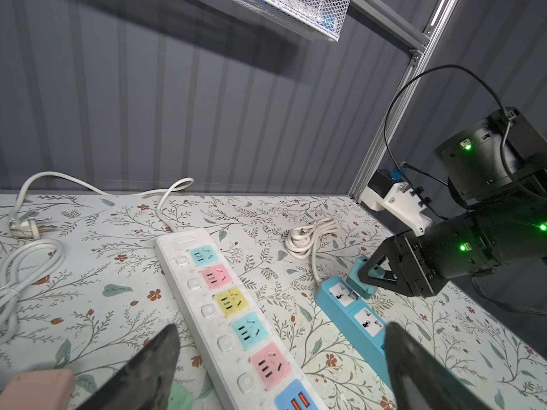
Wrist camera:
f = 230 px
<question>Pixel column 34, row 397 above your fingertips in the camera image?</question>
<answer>no</answer>
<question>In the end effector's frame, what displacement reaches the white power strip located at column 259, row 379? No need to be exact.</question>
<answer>2 cm left, 16 cm down, 7 cm forward</answer>
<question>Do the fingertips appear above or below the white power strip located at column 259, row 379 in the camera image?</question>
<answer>above</answer>
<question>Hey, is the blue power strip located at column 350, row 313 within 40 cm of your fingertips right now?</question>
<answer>yes</answer>
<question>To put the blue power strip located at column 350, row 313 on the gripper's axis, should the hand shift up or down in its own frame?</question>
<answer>down</answer>
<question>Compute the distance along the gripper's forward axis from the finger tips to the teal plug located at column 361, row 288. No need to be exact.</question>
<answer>19 cm</answer>
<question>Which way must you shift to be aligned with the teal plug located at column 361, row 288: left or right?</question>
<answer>right</answer>
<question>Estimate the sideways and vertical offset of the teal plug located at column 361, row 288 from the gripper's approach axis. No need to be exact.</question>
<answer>12 cm right, 16 cm down</answer>
